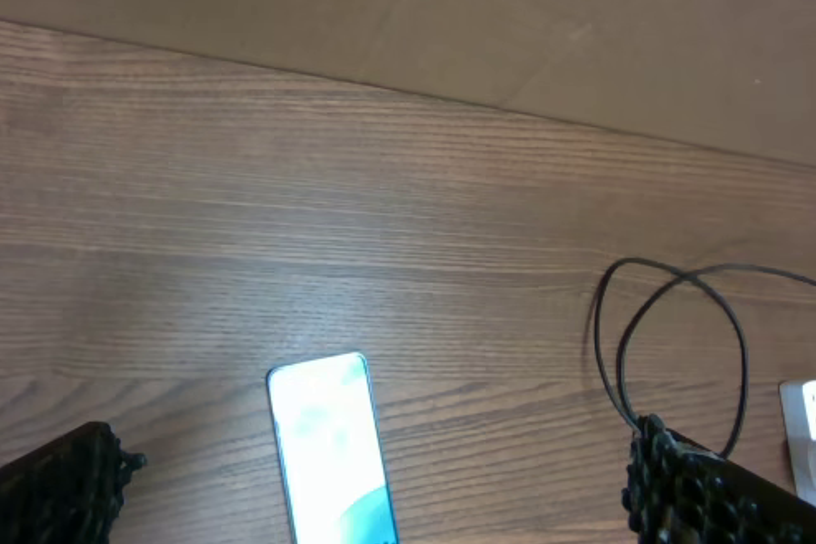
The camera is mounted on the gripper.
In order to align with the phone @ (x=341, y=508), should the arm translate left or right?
Left.
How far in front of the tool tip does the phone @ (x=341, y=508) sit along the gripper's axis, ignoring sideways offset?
19.9 cm.
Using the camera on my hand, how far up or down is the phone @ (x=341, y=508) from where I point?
Down: 26.0 cm.
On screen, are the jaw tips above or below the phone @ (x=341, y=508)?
Above.
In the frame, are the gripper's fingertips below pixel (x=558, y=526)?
No.
